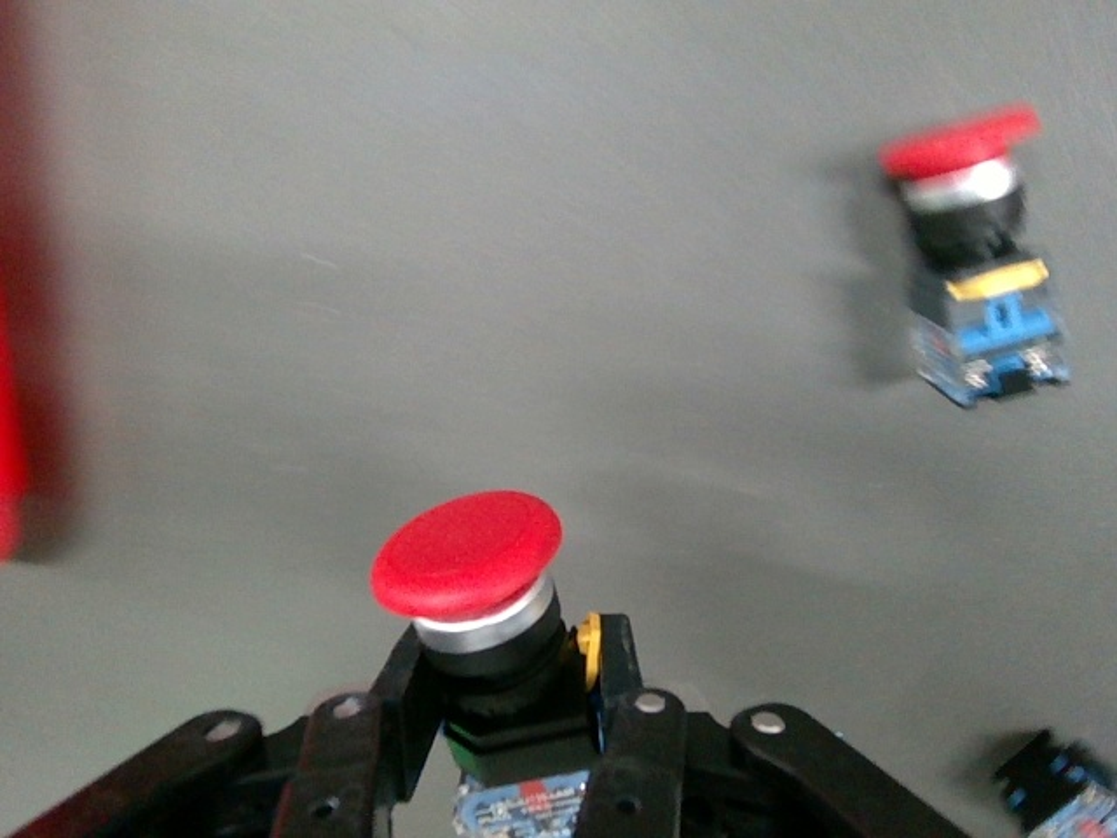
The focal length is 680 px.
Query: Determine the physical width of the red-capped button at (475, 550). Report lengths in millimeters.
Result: Around 38 mm across.
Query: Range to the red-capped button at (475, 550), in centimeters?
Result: The depth is 12.9 cm.
